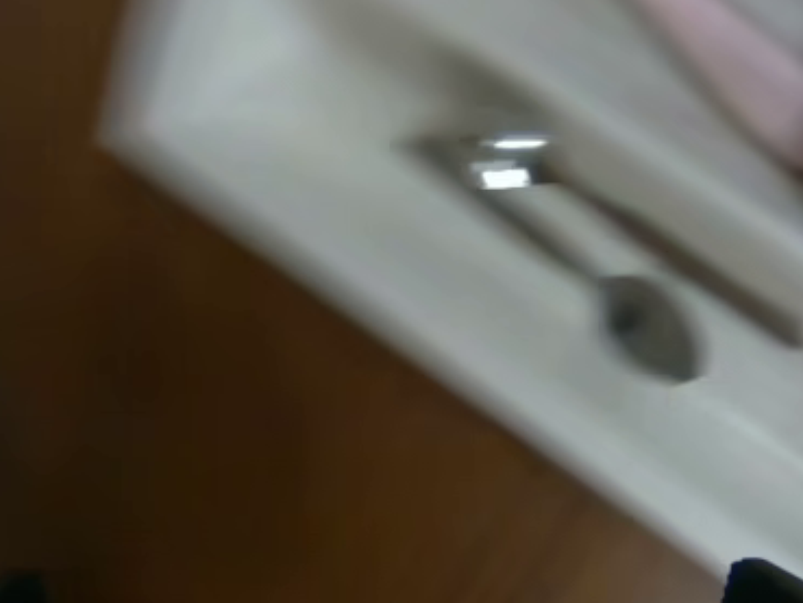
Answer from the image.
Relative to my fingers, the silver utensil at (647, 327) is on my right.
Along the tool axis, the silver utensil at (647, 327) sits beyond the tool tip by 0.171 m.
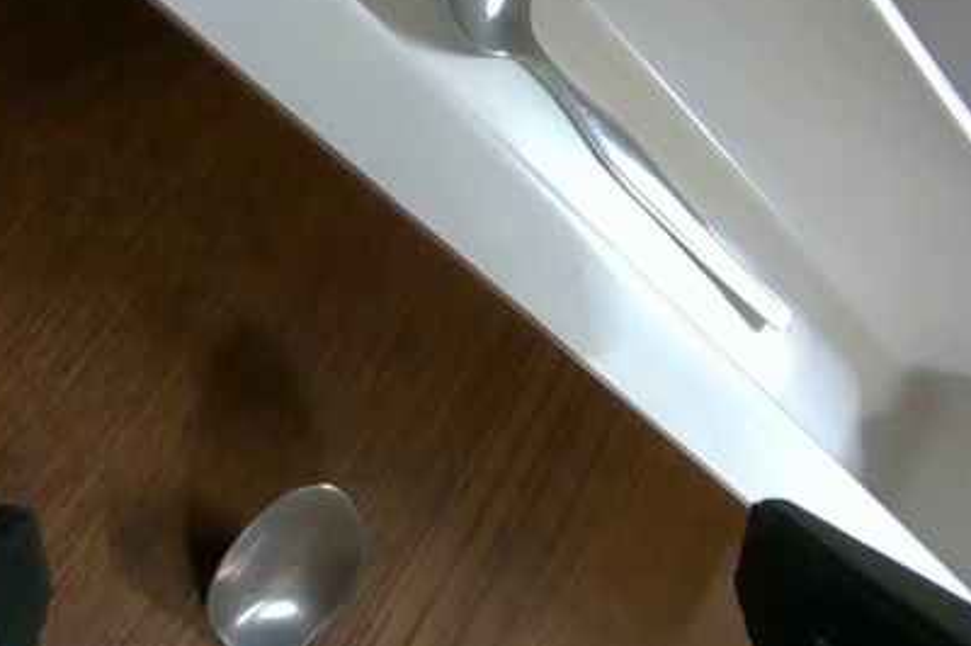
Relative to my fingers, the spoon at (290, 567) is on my left.
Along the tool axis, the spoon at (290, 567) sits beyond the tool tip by 0.035 m.
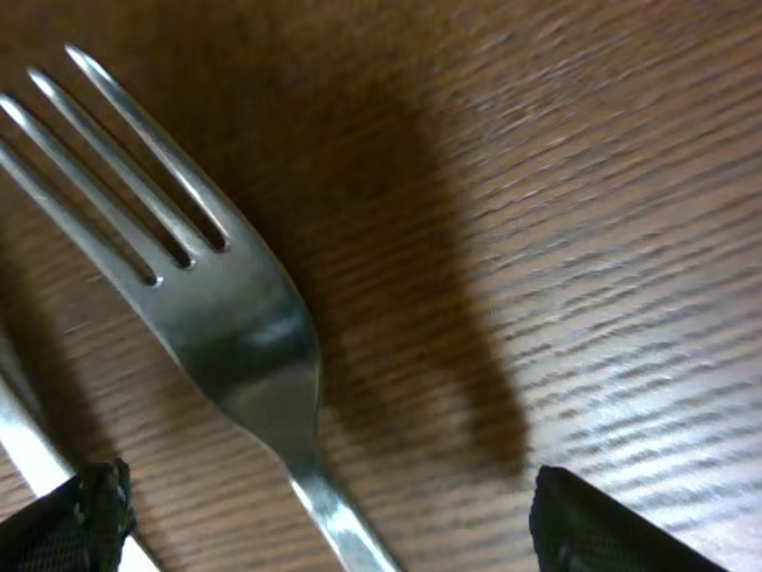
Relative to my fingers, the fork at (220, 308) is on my left.
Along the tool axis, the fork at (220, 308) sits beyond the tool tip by 0.014 m.
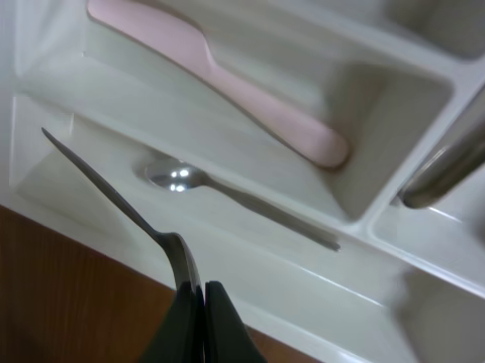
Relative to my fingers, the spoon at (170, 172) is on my left.
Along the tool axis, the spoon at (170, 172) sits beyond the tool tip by 0.135 m.
